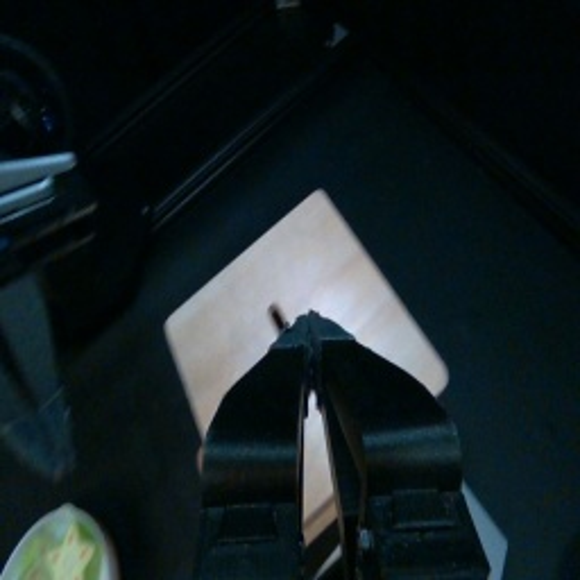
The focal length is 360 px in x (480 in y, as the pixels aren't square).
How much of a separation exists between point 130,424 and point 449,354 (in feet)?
1.062

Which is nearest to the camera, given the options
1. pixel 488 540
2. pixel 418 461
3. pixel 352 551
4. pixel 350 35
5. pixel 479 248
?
pixel 418 461

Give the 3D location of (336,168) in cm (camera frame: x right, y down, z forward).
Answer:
(5.5, -11.1, 44.2)

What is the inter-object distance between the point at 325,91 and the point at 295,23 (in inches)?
4.86

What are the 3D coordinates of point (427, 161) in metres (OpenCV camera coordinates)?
(0.160, -0.112, 0.419)

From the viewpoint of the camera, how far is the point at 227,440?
0.240ft

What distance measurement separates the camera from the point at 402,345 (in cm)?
32.4

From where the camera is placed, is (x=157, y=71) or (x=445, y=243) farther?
(x=157, y=71)

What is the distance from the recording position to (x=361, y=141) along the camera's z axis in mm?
450

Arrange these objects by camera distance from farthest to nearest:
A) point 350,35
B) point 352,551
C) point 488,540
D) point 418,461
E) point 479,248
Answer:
1. point 350,35
2. point 479,248
3. point 488,540
4. point 352,551
5. point 418,461

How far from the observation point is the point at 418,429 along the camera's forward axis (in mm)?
73

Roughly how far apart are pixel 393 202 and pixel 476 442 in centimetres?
20.7

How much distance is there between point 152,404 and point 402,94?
417 millimetres

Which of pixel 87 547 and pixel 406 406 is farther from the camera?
pixel 87 547

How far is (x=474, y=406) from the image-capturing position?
31.0 cm

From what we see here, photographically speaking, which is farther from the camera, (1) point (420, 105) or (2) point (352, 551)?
(1) point (420, 105)

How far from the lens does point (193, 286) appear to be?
41.8 centimetres

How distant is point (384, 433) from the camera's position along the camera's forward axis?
0.073 metres

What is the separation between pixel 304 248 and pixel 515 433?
230 millimetres

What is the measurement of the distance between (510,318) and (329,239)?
0.183 m

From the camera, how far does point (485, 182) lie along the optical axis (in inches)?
15.50

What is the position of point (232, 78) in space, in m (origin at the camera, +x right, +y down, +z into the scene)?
(-0.089, -0.236, 0.531)

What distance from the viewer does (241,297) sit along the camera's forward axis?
1.234 feet
